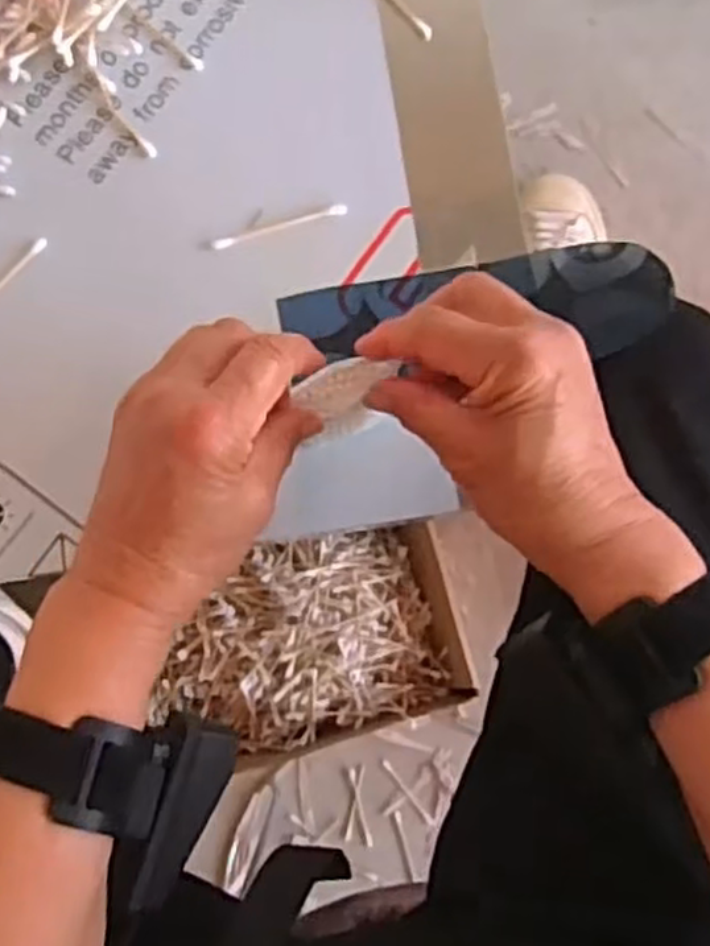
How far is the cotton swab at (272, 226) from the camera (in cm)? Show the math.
Edges: (209, 246), (347, 207)
Real size: about 7.5 cm
Size in the image = sqrt((347 - 209)^2 + (246 - 207)^2) = 143 px
Focal length: about 930 px
Distance from the camera = focal length * real size / size in the image = 930 * 7.5 / 143 = 48.8 cm
